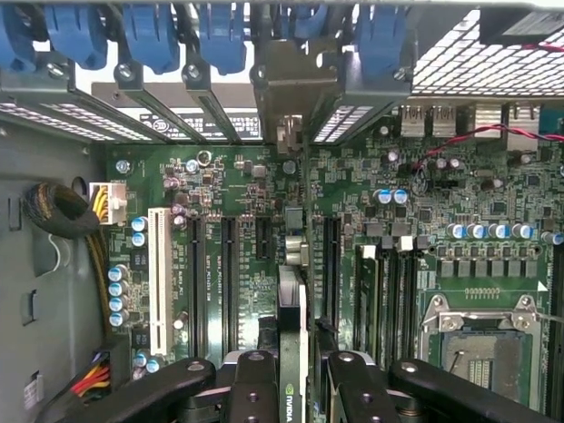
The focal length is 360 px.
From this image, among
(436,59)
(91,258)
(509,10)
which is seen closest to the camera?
(509,10)

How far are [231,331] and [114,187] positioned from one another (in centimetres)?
10.9

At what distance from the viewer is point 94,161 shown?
8.38 inches

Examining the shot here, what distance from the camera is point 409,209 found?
0.219 m

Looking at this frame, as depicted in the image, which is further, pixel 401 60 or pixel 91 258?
pixel 91 258

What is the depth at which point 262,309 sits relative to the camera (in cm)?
21.9

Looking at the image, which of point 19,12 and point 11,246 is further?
point 11,246

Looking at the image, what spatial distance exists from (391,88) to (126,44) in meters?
0.078

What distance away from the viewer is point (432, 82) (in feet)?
0.533

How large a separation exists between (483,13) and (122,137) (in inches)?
6.76

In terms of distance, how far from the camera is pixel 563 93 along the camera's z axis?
0.592 feet

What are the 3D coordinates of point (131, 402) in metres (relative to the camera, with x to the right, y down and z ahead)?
(-0.035, 0.044, 0.081)

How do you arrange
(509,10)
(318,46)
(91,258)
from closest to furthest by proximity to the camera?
(509,10) < (318,46) < (91,258)

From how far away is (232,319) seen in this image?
218 mm

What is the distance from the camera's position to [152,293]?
0.207 meters

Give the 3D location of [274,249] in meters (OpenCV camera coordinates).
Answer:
(-0.004, 0.023, 0.218)

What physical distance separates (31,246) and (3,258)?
1.7 centimetres

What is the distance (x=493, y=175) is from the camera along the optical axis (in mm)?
219

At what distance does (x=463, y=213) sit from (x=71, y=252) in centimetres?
22.6

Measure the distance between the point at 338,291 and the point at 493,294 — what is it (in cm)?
9.8

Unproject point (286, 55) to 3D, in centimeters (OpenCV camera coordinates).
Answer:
(0.1, -4.6, 10.6)

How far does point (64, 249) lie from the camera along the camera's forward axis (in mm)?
175

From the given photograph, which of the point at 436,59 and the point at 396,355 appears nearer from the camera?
the point at 436,59
